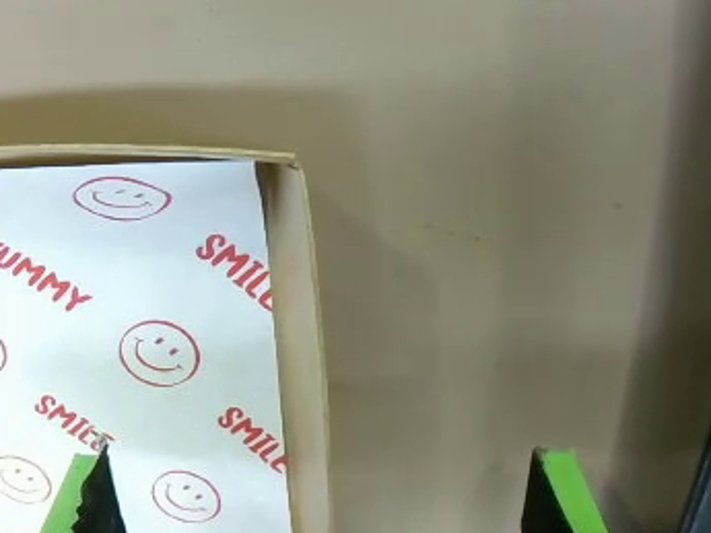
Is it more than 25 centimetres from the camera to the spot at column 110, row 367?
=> No.
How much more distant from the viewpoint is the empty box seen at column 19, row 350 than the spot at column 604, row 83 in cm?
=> ~2.4 centimetres.
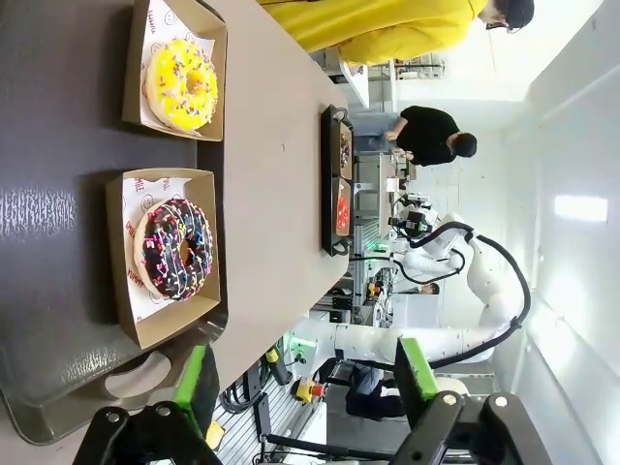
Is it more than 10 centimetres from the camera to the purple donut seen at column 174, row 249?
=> Yes.
